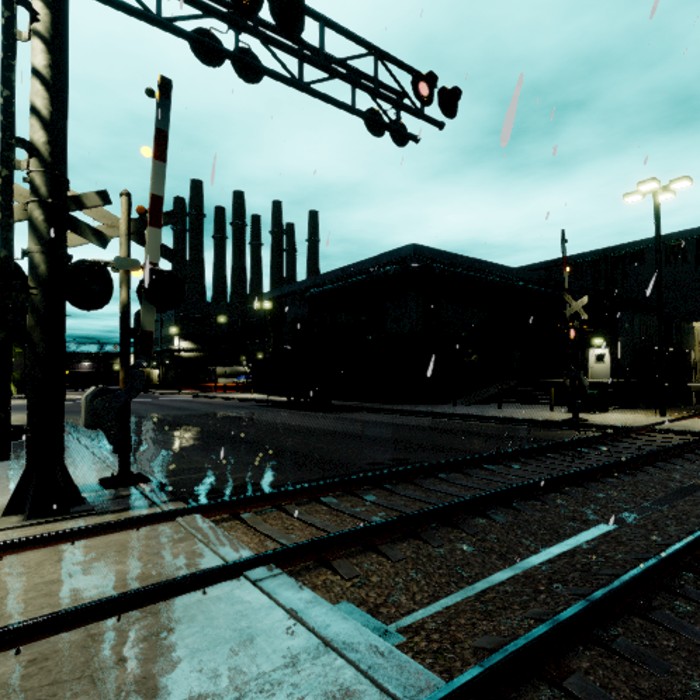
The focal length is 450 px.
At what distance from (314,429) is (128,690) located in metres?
15.6

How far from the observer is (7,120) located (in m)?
5.77

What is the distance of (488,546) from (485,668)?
2.92 m

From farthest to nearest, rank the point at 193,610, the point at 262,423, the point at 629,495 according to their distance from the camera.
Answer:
1. the point at 262,423
2. the point at 629,495
3. the point at 193,610

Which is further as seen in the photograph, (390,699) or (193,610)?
(193,610)

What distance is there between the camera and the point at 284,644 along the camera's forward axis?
9.91 feet

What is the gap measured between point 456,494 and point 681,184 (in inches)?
743

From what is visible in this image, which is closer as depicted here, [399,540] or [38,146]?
[399,540]

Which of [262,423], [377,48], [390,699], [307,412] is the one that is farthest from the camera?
[307,412]

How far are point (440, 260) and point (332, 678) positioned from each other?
3073 centimetres

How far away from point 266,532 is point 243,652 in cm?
272

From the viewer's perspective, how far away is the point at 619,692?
8.68ft

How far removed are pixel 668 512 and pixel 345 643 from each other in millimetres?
6032

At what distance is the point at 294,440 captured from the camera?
14.9 metres

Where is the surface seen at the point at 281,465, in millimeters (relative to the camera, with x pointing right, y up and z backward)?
(-1617, -2796, -10643)

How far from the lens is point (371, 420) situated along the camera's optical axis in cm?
2141

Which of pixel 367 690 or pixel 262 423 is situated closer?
pixel 367 690

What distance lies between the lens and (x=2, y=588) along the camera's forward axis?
393cm

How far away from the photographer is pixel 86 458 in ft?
34.1

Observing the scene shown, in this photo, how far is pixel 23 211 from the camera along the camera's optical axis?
21.6 ft

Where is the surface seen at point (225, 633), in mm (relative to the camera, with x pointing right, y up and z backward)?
(-891, -2042, -3170)

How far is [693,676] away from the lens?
2.79m

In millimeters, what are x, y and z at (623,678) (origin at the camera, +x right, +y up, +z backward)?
(1743, -2099, -2772)
